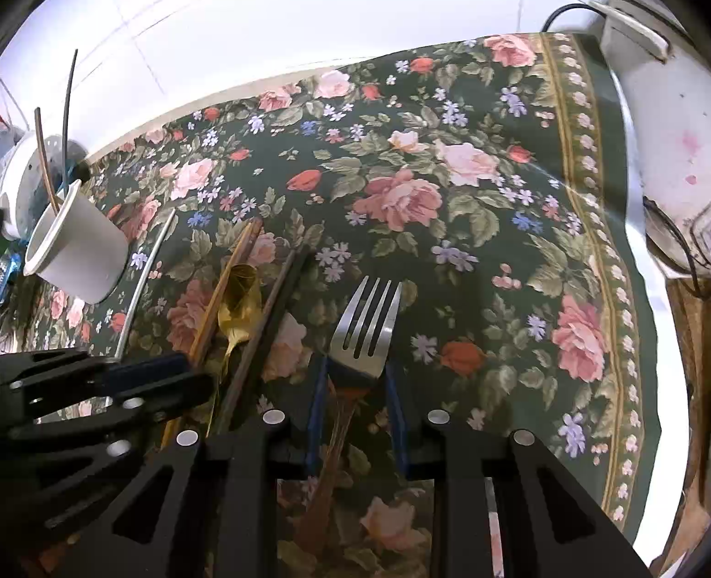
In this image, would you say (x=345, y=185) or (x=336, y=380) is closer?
(x=336, y=380)

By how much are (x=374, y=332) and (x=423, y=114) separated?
0.227m

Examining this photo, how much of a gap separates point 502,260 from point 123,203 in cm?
40.2

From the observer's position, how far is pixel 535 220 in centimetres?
17.7

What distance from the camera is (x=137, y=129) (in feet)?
0.919

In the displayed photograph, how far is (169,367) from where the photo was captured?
12.1 centimetres

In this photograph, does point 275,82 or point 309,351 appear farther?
point 275,82

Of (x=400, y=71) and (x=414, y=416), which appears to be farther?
(x=400, y=71)

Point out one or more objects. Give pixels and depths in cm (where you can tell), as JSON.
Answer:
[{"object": "fork", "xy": [362, 362], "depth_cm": 11.2}, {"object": "spoon", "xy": [239, 303], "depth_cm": 16.6}, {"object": "white paper cup", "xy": [78, 252]}]

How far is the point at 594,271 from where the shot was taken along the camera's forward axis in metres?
0.154

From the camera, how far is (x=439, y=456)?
66 millimetres

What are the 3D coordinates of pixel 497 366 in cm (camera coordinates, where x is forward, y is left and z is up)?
(13.8, -7.8, -4.2)

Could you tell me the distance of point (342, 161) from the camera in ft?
0.717

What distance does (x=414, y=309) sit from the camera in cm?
15.2

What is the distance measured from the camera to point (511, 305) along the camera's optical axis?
0.496ft

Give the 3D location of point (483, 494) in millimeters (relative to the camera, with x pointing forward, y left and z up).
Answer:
(48, -30, -47)

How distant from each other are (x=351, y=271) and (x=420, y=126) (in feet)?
0.552

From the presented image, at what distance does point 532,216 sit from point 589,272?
0.200 feet
